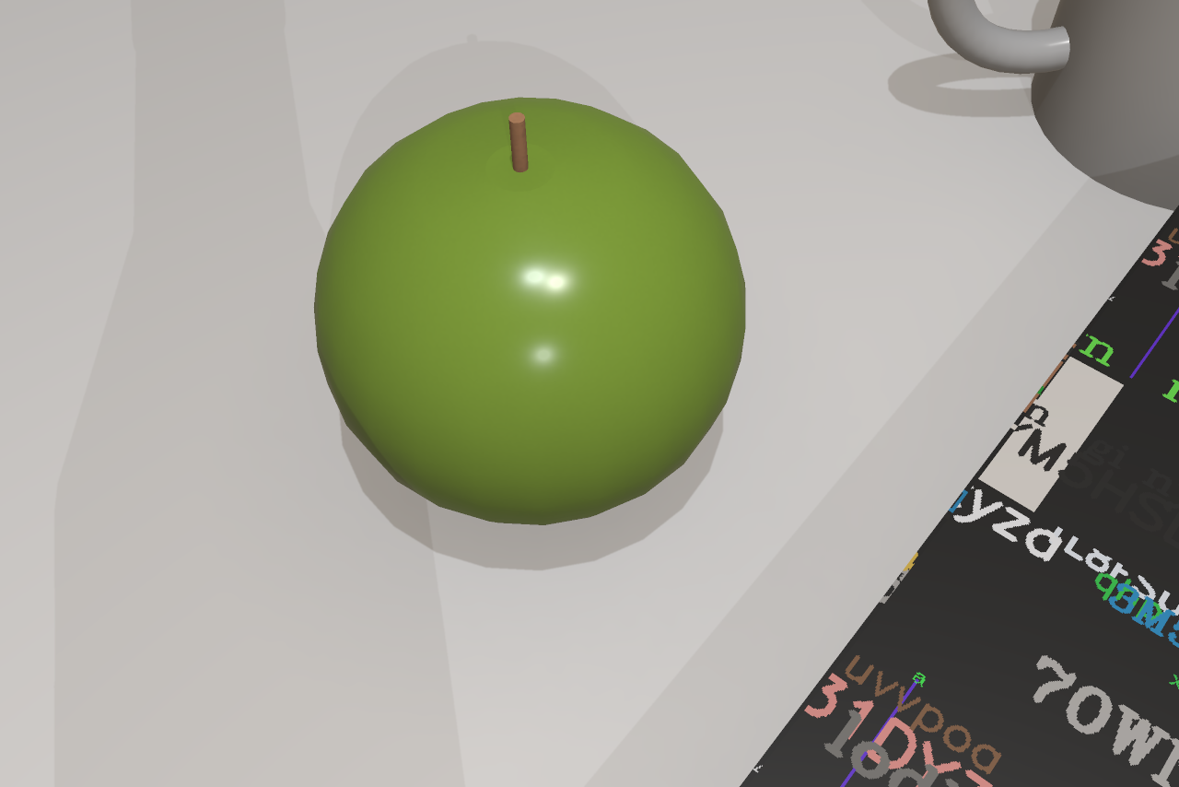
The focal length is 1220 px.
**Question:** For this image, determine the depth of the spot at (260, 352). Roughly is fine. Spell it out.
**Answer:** Twenty-seven centimetres.

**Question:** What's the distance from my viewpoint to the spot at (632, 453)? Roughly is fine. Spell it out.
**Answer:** Twenty centimetres.

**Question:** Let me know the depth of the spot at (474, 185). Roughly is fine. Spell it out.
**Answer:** Nineteen centimetres.

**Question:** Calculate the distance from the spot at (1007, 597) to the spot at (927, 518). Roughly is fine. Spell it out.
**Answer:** Four centimetres.

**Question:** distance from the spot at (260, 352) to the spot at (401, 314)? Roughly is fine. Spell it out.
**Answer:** Nine centimetres.

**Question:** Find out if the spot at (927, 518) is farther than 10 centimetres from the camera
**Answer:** Yep.

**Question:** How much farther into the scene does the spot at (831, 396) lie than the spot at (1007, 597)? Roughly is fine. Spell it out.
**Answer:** Six centimetres.

